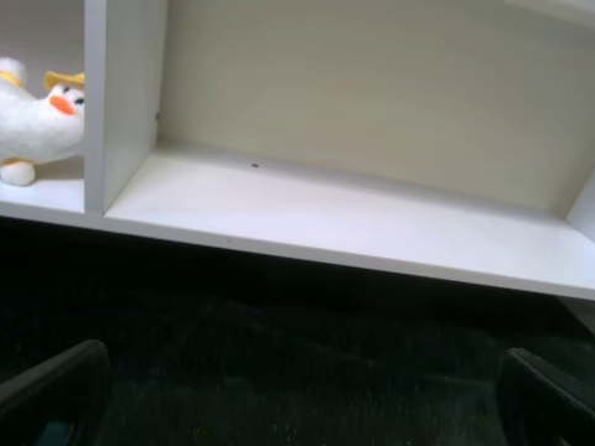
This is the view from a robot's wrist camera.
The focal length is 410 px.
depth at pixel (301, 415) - 28.8 cm
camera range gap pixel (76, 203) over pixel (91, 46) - 4.5 cm
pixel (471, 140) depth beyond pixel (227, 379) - 21.0 cm
